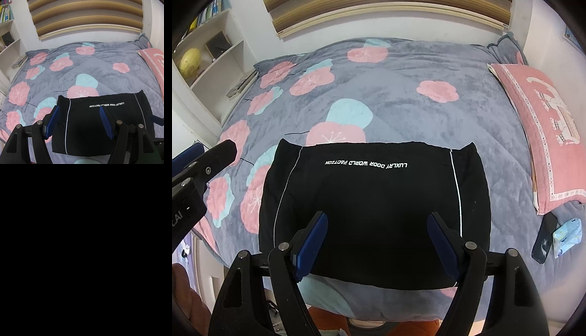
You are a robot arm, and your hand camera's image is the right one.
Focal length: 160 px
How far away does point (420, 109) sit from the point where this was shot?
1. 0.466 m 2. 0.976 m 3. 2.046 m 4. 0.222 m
1
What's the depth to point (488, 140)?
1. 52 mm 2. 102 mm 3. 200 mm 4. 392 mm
4
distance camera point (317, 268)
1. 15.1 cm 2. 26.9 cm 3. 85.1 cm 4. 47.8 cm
2
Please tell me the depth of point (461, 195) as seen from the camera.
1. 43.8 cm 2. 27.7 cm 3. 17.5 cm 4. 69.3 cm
2
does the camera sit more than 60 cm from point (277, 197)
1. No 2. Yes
1
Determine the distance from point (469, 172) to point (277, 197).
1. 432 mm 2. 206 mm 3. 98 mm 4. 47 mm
1
